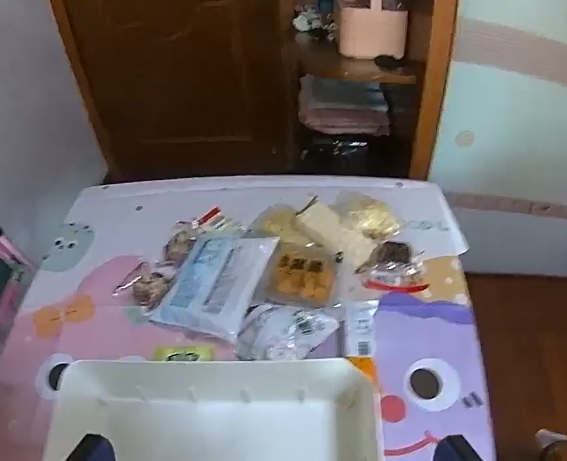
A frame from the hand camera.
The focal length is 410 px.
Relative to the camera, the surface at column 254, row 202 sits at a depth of 0.649 m.
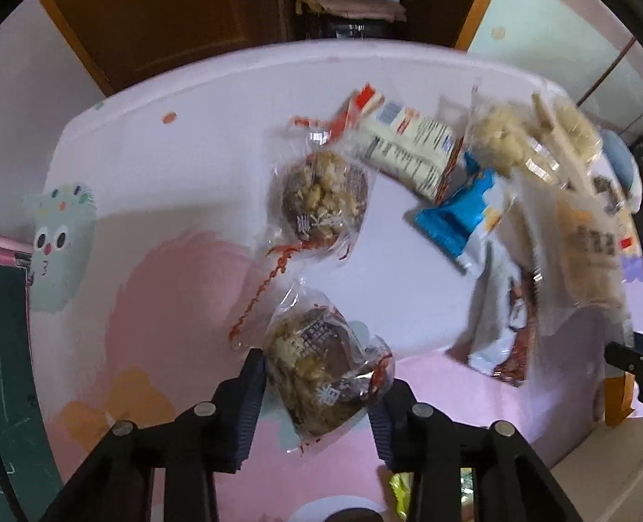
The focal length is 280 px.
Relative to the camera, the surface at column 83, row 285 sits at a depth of 0.145 m.
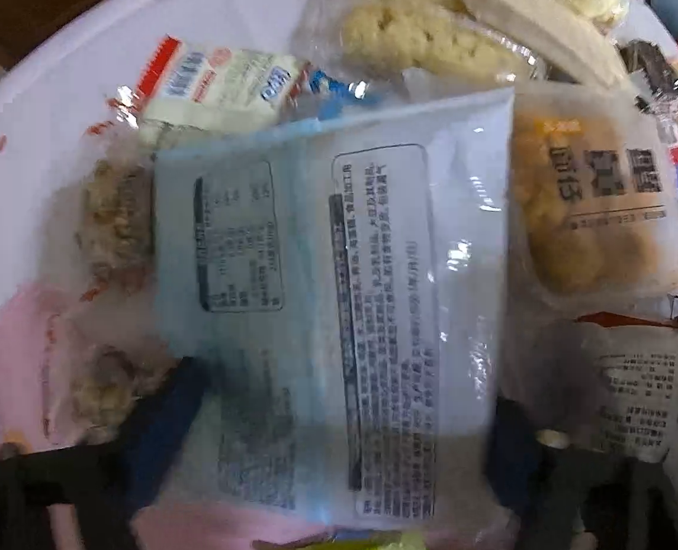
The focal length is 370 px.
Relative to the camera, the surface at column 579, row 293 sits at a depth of 0.102 m.
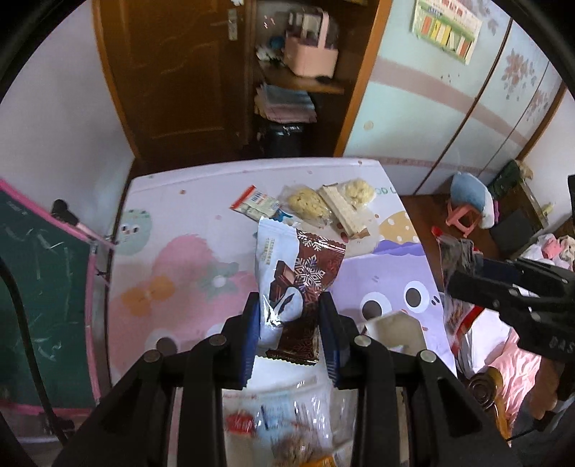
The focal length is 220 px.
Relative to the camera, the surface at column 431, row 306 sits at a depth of 0.362 m.
